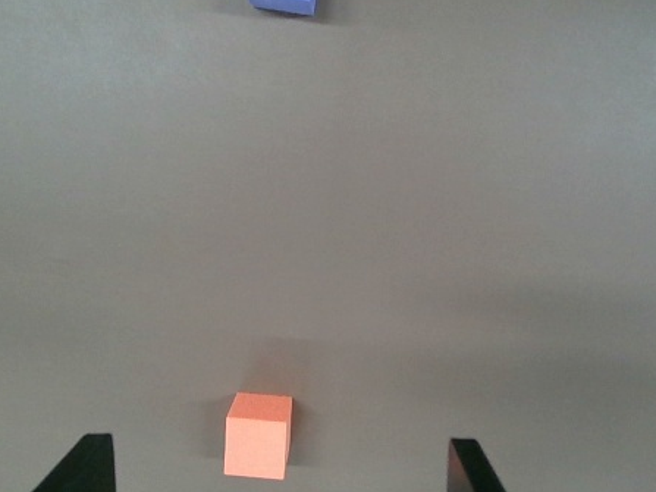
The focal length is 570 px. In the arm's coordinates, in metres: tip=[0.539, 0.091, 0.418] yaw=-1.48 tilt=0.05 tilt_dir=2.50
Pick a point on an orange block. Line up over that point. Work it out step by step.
Orange block: at (259, 435)
Where the gripper would land: (324, 235)
Error right in the picture ≈ -0.066 m
Error up in the picture ≈ -0.192 m
Picture right, in the arm's axes = (cos(yaw), sin(yaw)) = (cos(-1.48), sin(-1.48)) = (0.091, -0.996)
Picture up, in the arm's axes = (-sin(yaw), cos(yaw)) = (0.996, 0.091)
Move = error right · picture right + error up · picture up = -0.066 · (0.091, -0.996) + (-0.192) · (0.996, 0.091) = (-0.197, 0.048) m
Goal = tip + move = (0.539, 0.091) + (-0.197, 0.048) = (0.342, 0.139) m
Distance to move = √((-0.197)² + 0.048²) = 0.203 m
Lined up before moving (within 0.02 m)? 0.203 ≥ 0.02, so no
